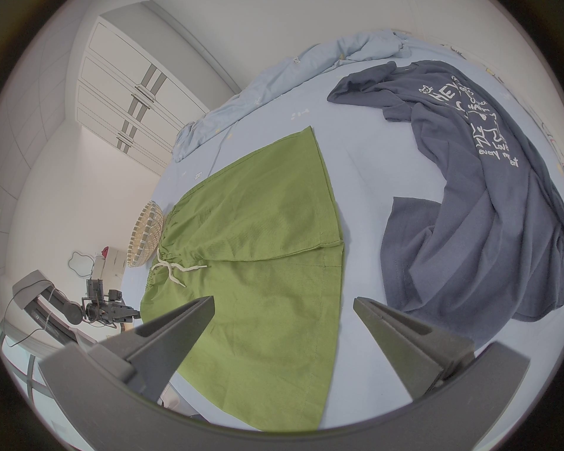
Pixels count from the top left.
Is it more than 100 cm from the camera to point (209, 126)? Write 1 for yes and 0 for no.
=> 0
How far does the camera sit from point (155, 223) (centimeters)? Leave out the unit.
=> 40.8
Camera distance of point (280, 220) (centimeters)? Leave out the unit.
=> 20.0
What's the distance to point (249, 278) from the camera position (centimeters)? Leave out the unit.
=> 20.6
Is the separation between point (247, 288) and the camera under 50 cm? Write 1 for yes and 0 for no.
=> 1
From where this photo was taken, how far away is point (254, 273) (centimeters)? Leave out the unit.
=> 20.6
